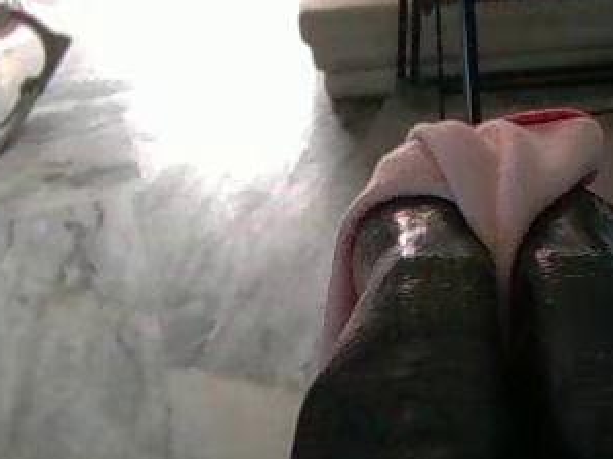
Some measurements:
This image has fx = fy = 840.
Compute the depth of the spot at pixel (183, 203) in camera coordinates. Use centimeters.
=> 132.7 centimeters.
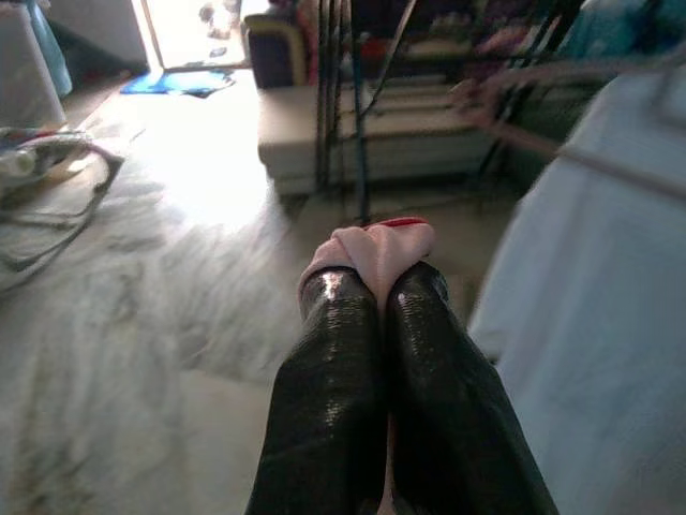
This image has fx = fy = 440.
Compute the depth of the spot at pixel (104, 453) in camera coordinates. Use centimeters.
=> 76.6 centimeters.
